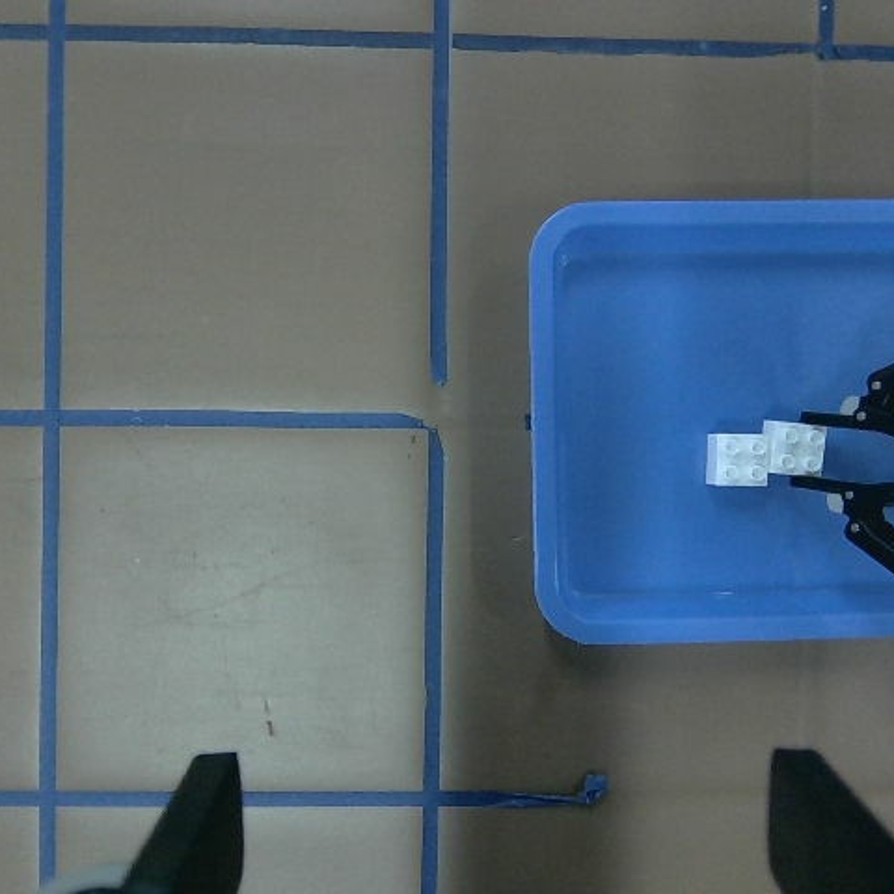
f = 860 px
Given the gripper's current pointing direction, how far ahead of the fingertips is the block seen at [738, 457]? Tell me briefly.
Around 0.373 m to go.

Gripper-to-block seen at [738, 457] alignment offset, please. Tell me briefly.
That's 0.169 m right and 0.014 m up.

